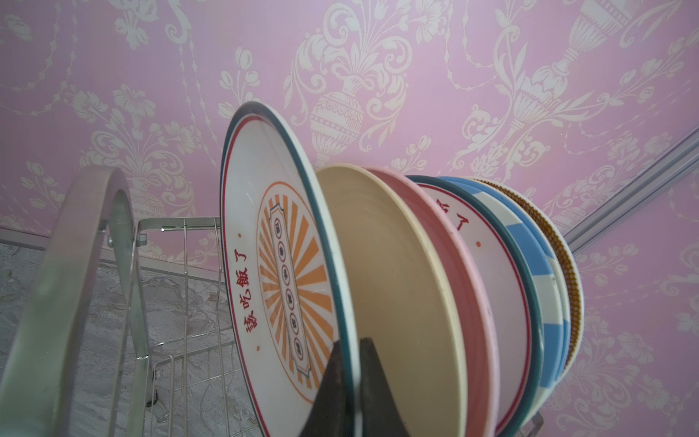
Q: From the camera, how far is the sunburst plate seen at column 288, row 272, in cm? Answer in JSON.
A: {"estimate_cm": 16.6}
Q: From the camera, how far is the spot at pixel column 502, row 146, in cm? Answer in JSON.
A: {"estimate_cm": 43.3}
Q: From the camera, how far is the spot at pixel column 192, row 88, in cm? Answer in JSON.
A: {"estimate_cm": 34.7}
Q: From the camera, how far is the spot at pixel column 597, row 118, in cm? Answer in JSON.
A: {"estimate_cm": 41.3}
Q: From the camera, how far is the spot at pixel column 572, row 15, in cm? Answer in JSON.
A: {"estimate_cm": 32.6}
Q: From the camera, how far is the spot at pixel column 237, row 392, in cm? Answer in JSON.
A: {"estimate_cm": 41.4}
